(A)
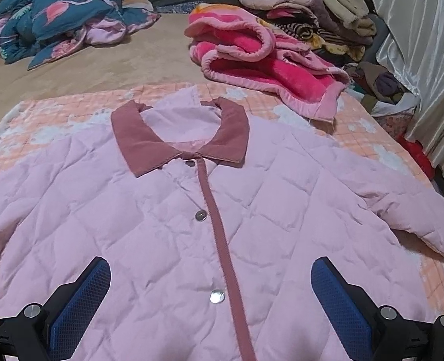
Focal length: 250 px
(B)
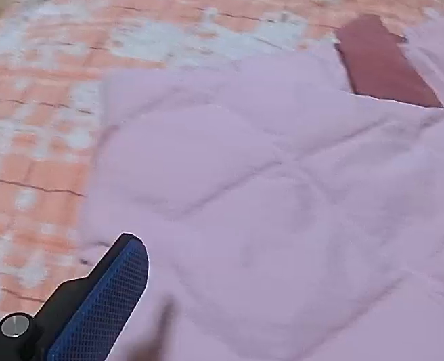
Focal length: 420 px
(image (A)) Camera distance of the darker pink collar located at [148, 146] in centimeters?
It's about 34.4 cm away.

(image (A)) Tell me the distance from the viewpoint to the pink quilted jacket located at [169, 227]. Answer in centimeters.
Roughly 27.2 cm.

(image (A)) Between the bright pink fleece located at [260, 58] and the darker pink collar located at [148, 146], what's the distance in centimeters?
My estimate is 40.0 cm.

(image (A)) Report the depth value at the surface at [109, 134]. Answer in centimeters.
36.0 cm from the camera.

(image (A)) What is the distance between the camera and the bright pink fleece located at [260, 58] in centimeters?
It's roughly 56.6 cm from the lens.

